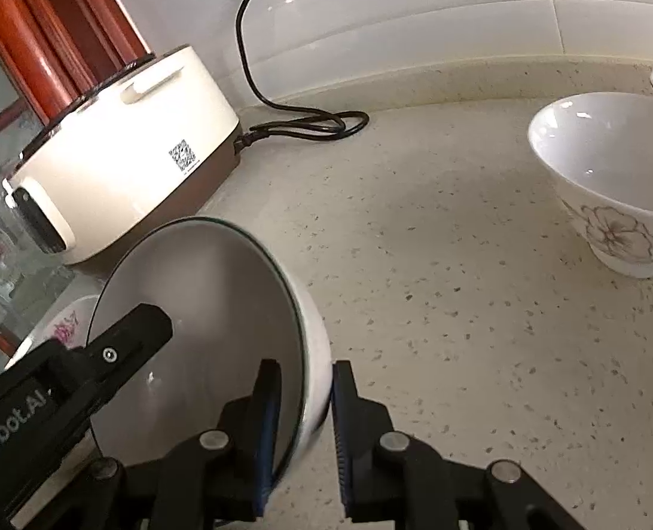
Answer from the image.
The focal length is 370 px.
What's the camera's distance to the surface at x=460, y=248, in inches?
7.7 in.
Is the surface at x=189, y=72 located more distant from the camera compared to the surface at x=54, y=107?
No.
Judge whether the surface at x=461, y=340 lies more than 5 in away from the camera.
Yes.
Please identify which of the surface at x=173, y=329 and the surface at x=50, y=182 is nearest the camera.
The surface at x=173, y=329.
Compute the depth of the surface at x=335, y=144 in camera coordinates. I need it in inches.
14.0 in.
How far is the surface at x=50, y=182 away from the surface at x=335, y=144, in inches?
10.9 in.
